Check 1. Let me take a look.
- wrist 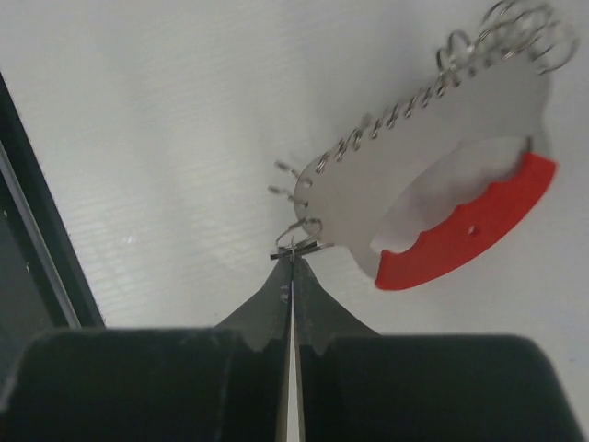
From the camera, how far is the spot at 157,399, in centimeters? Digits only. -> 3.0
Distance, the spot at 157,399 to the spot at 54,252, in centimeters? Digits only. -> 26.9
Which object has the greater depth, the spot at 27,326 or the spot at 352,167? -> spot at 27,326
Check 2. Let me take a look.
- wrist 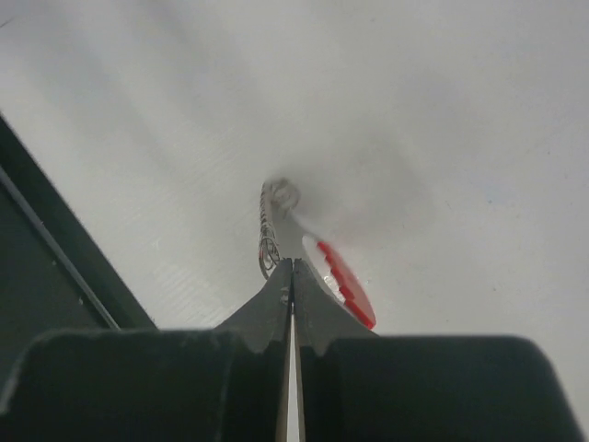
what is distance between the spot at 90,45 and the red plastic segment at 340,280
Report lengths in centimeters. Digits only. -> 28.8
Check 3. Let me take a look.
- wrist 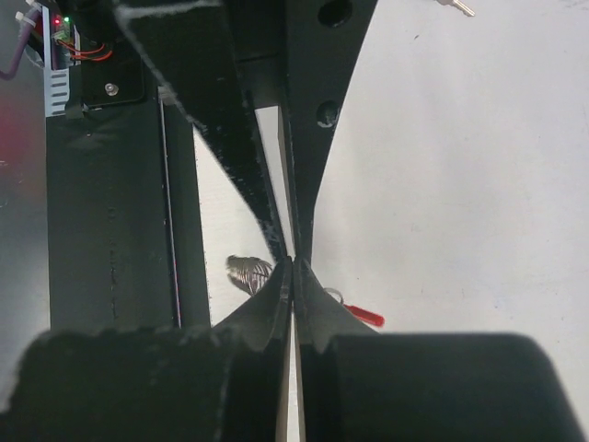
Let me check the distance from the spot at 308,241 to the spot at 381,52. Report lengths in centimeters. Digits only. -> 34.9
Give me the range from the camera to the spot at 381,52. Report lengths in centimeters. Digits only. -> 41.5
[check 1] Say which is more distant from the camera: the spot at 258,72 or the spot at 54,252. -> spot at 54,252
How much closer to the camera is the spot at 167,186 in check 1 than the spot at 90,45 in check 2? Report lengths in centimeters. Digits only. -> 7.2
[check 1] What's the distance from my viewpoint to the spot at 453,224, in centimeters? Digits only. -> 19.7
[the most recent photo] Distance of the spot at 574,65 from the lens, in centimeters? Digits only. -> 41.2
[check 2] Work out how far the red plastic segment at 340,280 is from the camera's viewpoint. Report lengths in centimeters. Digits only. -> 30.4
